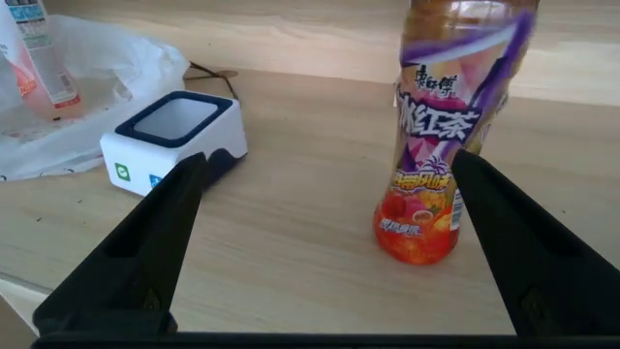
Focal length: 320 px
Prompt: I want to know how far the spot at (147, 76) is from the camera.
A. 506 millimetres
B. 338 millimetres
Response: A. 506 millimetres

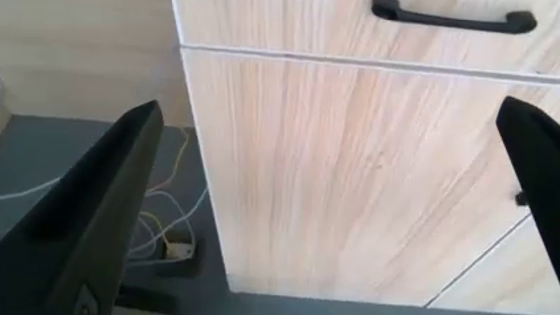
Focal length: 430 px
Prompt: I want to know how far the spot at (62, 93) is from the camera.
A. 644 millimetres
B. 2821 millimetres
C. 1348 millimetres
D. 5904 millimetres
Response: C. 1348 millimetres

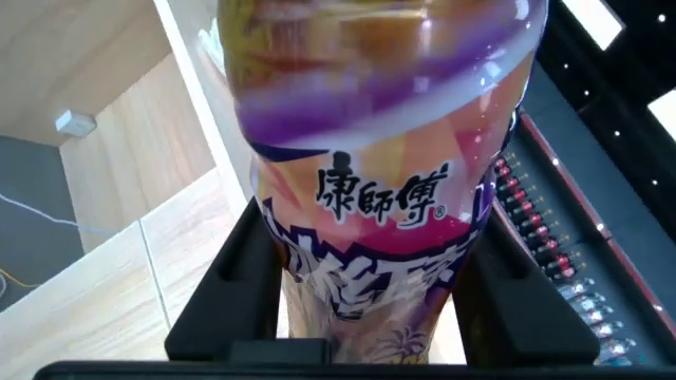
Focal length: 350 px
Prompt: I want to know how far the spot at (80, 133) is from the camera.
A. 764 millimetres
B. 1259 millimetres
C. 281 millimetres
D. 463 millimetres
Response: B. 1259 millimetres

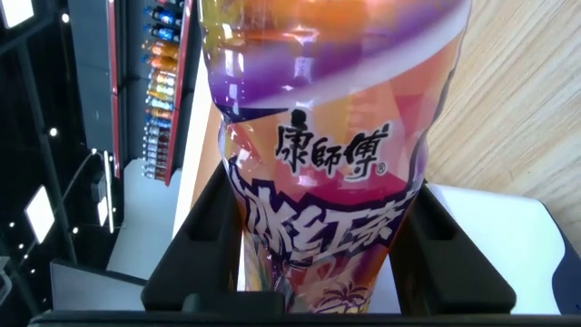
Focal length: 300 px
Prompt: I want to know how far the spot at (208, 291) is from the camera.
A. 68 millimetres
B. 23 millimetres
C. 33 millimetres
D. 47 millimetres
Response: A. 68 millimetres

